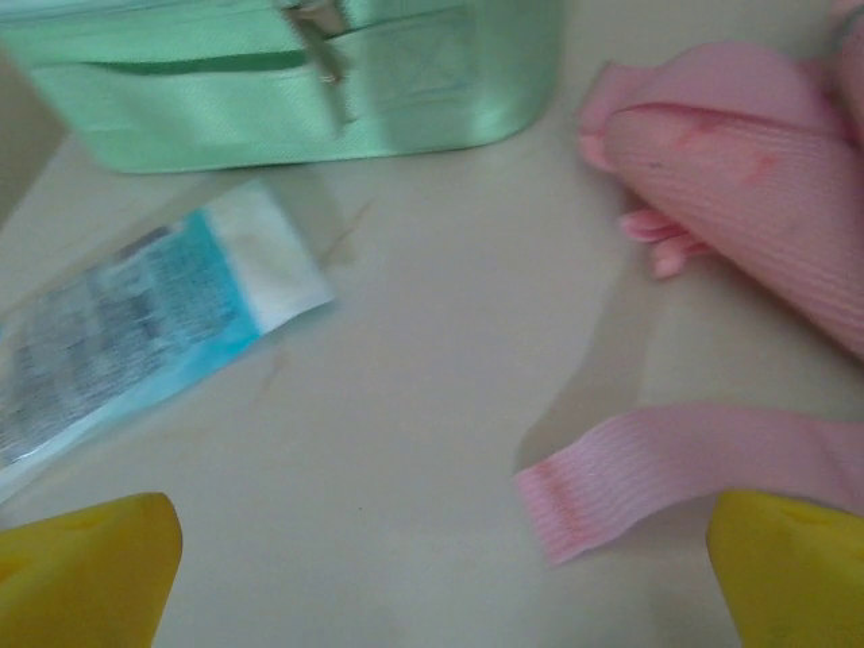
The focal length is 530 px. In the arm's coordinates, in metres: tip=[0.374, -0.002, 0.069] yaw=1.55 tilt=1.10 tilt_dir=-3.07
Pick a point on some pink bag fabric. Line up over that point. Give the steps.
Pink bag fabric: at (736, 149)
Going straight down, the gripper lands at: (479, 580)
Offset right in the picture ≈ 0.090 m
Offset up in the picture ≈ 0.110 m
Picture right, in the arm's axes = (cos(yaw), sin(yaw)) = (cos(1.55), sin(1.55)) = (0.021, 1.000)
Picture up, in the arm's axes = (-sin(yaw), cos(yaw)) = (-1.000, 0.021)
Move = offset right × picture right + offset up × picture up = 0.090 × (0.021, 1.000) + 0.110 × (-1.000, 0.021) = (-0.108, 0.092) m
New position = tip + move = (0.374, -0.002) + (-0.108, 0.092) = (0.266, 0.090) m
Distance to move = √((-0.108)² + 0.092²) = 0.142 m
Lined up already (within 0.02 m)? 0.142 ≥ 0.02, so no
